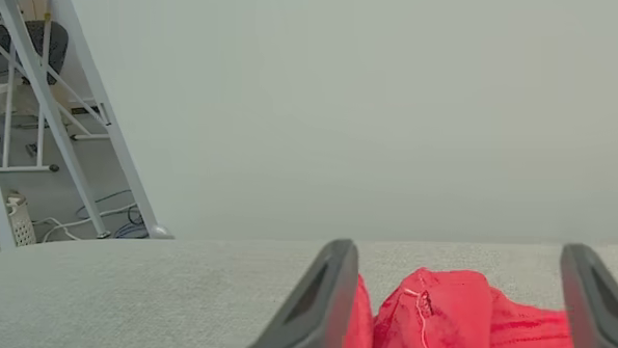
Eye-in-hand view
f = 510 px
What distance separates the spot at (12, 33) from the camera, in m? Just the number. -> 1.513
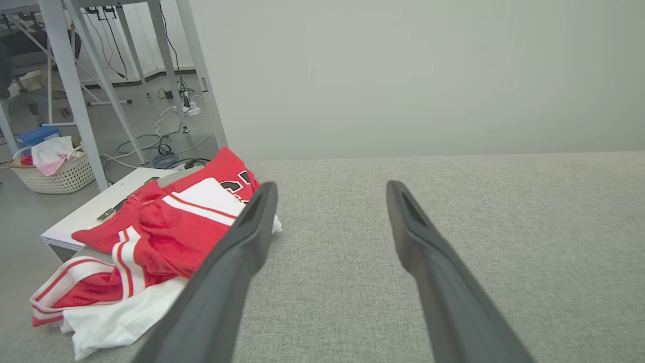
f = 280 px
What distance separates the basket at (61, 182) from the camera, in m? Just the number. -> 1.060
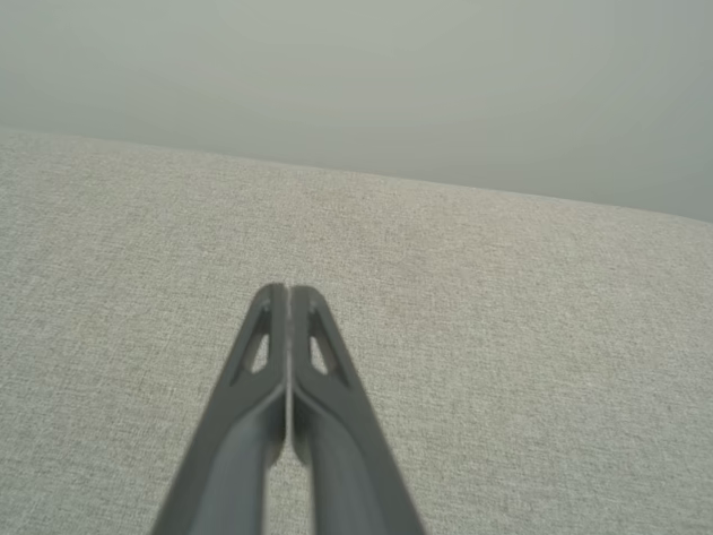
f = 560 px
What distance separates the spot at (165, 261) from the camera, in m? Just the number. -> 0.319
